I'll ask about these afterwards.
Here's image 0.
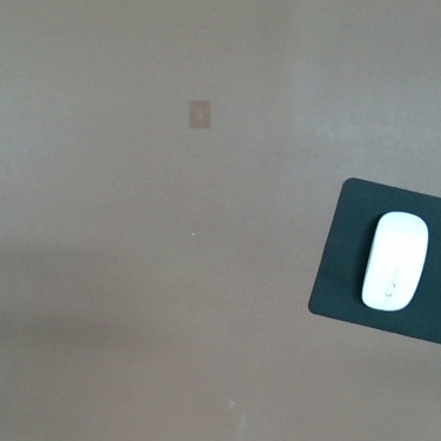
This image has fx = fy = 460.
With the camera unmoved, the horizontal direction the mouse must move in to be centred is left.
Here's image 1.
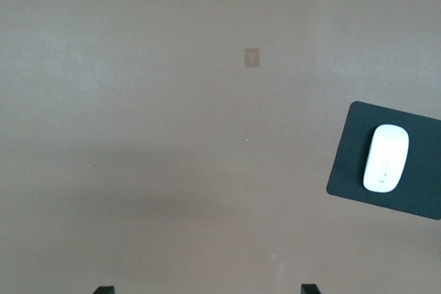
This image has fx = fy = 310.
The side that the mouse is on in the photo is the right.
